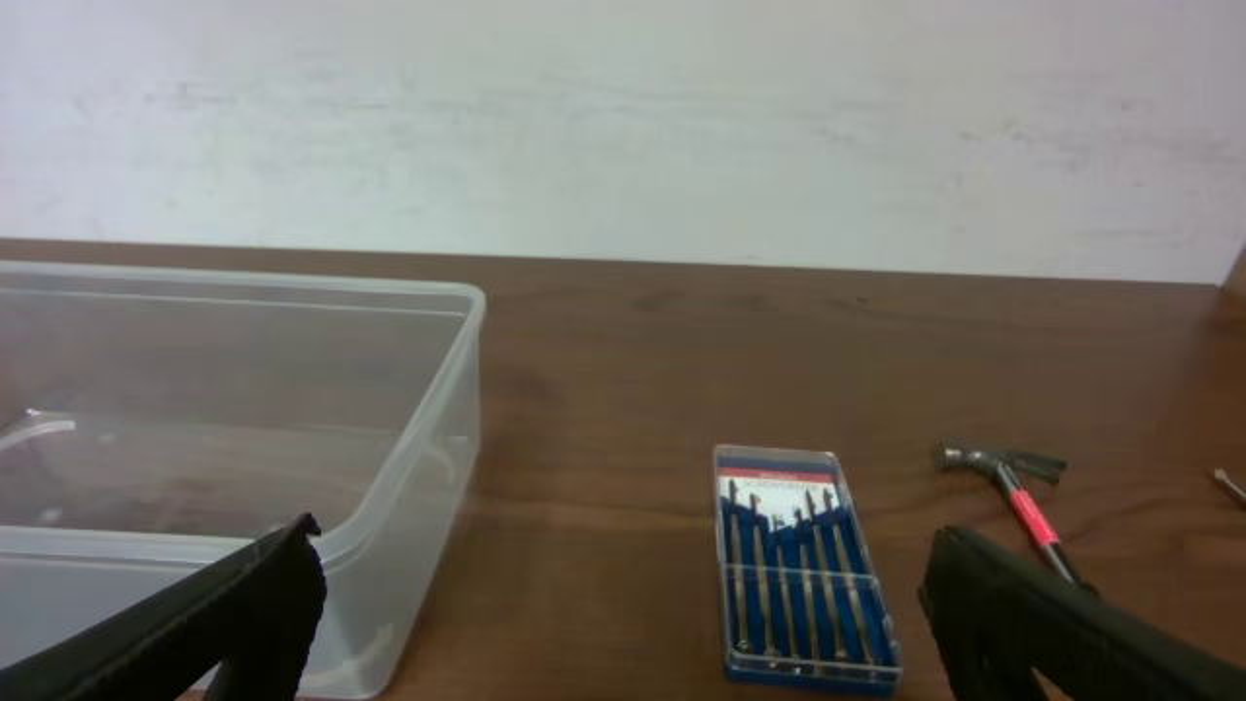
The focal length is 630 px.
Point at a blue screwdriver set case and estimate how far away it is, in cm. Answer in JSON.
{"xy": [806, 620], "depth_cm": 26.8}
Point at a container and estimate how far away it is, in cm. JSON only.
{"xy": [230, 400], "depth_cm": 37.1}
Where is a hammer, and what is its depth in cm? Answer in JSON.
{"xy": [993, 464], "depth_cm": 35.9}
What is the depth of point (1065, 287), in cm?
59.5
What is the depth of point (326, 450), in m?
0.363
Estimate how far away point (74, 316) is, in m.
0.347
